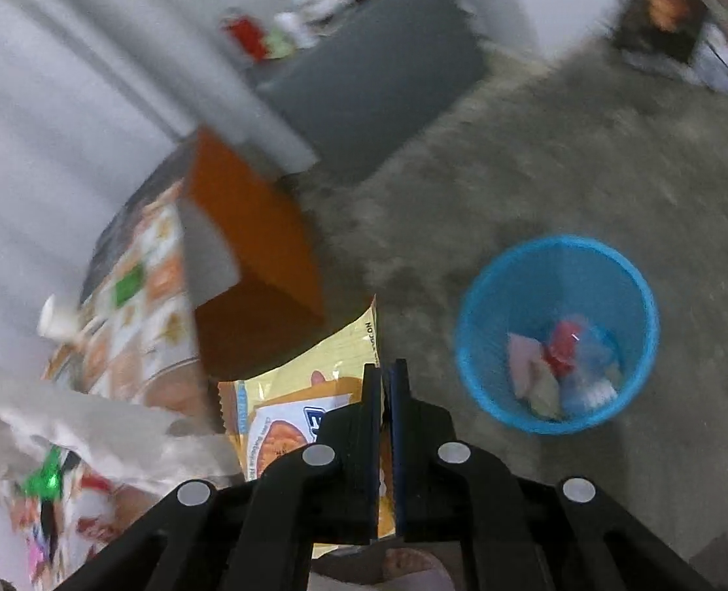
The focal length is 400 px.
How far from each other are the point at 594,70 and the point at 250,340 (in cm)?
114.0

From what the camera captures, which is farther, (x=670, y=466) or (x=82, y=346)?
(x=82, y=346)

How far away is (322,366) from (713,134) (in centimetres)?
96.3

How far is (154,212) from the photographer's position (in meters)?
0.791

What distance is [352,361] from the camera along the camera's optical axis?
5.65 inches

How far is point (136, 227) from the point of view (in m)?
0.848

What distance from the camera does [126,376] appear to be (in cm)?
43.7

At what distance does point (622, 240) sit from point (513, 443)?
0.423 m

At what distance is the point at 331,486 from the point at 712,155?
94.1 cm

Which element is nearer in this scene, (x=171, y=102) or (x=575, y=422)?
(x=575, y=422)

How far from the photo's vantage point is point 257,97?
105.0 cm

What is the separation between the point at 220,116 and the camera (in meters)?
1.055

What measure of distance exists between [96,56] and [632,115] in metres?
1.365

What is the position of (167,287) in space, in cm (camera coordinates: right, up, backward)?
(-25.1, 0.8, -47.3)

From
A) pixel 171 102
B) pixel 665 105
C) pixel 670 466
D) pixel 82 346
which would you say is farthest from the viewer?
pixel 171 102

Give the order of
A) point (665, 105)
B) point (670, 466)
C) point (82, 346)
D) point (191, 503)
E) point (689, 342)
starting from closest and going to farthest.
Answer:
point (191, 503) → point (670, 466) → point (689, 342) → point (82, 346) → point (665, 105)

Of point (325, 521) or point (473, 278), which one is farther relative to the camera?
point (473, 278)

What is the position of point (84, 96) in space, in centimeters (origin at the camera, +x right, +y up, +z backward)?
(-78.8, 54.0, -82.1)

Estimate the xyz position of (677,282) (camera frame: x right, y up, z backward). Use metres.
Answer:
(0.543, 0.017, -0.546)

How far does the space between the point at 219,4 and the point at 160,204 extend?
647mm

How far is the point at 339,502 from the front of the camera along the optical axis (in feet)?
0.237

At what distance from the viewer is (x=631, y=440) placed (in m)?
0.498

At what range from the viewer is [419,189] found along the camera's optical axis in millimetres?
990
